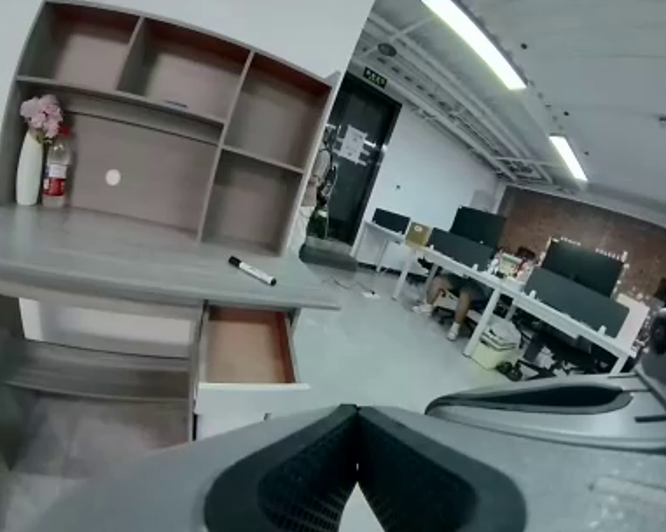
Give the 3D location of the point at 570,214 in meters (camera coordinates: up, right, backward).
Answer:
(1.064, 4.533, -3.907)

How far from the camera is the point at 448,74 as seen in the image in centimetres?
261.2

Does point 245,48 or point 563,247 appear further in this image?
point 563,247

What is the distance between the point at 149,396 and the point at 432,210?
4811mm

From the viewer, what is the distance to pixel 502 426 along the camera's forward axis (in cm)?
7.8

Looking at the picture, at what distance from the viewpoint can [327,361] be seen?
1587 millimetres

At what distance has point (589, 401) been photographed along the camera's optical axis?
8.2cm

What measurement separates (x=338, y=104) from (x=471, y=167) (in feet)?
9.434

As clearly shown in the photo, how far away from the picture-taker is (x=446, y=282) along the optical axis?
288.1cm

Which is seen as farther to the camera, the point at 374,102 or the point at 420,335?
the point at 374,102

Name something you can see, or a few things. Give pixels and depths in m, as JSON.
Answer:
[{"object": "drawer", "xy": [247, 349], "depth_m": 0.560}, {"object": "marker", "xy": [254, 270], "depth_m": 0.608}]

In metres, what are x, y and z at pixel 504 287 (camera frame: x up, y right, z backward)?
(-0.175, 1.445, -1.958)

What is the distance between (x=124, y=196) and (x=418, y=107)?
4.379m

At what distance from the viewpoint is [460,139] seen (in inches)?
168.27

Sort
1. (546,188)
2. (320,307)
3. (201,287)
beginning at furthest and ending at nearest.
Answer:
(546,188) → (320,307) → (201,287)

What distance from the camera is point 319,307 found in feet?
1.876

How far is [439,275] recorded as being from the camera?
9.823 ft

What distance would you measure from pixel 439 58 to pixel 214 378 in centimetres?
363.5
